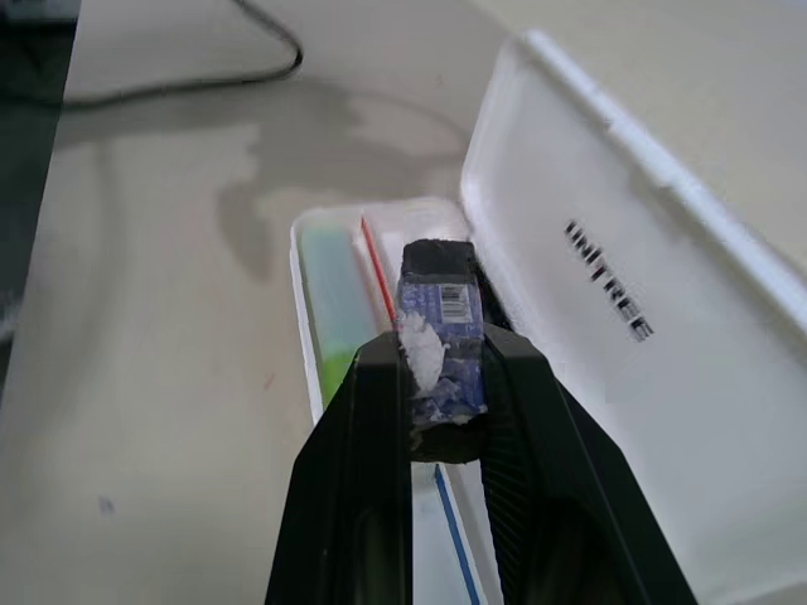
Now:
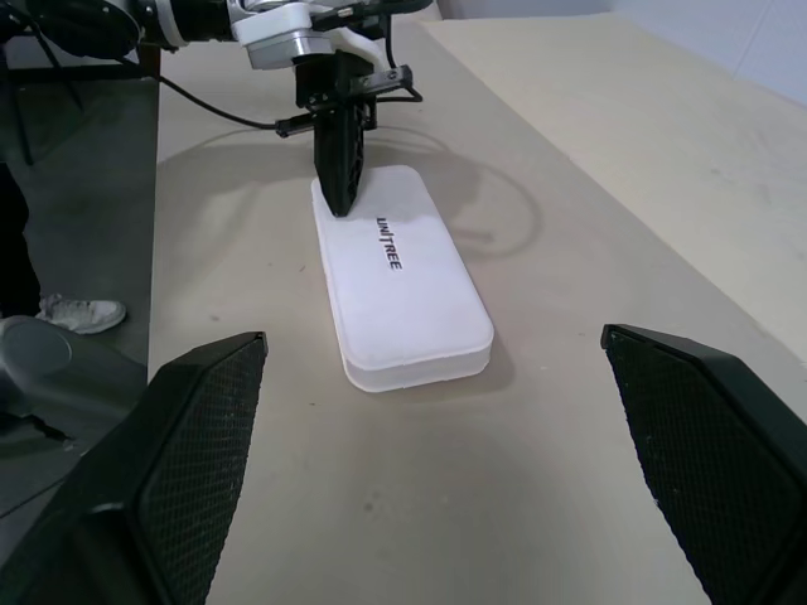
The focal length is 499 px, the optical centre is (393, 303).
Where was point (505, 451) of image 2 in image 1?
out of view
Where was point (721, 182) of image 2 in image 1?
out of view
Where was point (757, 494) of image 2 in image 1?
on the gripper
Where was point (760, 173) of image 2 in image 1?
out of view
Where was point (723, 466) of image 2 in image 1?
on the gripper
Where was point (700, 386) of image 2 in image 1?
on the gripper
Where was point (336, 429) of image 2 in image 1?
out of view
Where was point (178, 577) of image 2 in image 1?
on the gripper
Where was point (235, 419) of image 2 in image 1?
on the gripper
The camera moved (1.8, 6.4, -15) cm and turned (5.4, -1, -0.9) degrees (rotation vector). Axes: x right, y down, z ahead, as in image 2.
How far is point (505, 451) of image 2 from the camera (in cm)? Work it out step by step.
In image 1: out of view, so can't triangulate
Estimated depth ~ 25.2 cm
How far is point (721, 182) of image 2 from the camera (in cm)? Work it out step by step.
In image 1: out of view, so can't triangulate
Estimated depth ~ 48.1 cm
